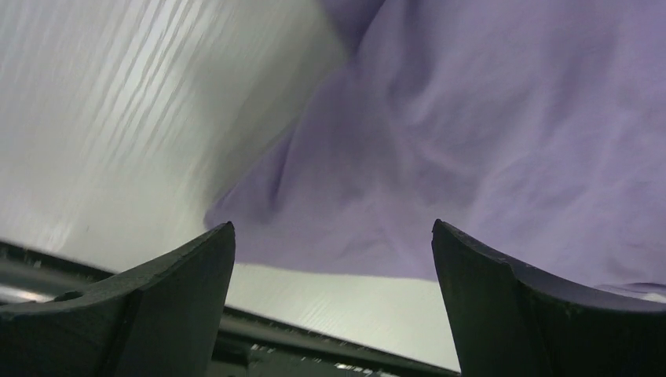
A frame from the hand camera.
In a straight line, how far is the cloth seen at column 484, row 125 from the fingertips? 11.1 centimeters
